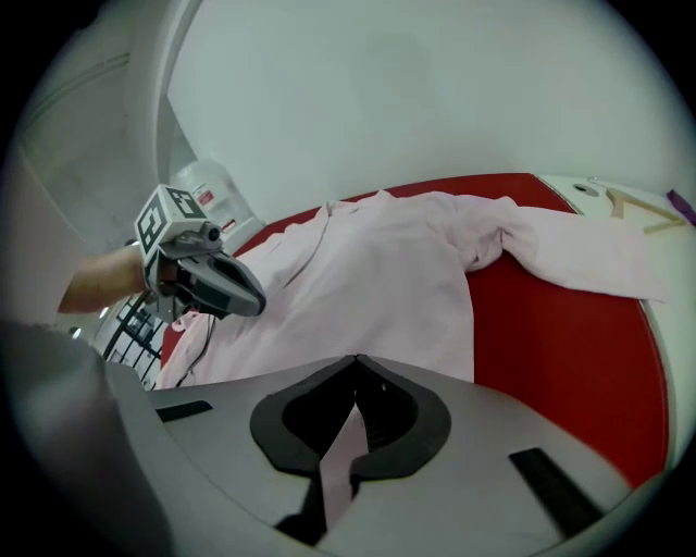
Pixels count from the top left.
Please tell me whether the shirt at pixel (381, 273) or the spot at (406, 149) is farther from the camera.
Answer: The spot at (406, 149).
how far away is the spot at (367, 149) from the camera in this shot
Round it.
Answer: 42cm.
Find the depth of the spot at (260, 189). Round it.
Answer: 72cm.
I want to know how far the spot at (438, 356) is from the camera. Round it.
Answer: 10cm.
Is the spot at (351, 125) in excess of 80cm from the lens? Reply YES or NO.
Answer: NO.
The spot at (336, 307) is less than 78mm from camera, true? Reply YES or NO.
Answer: NO.
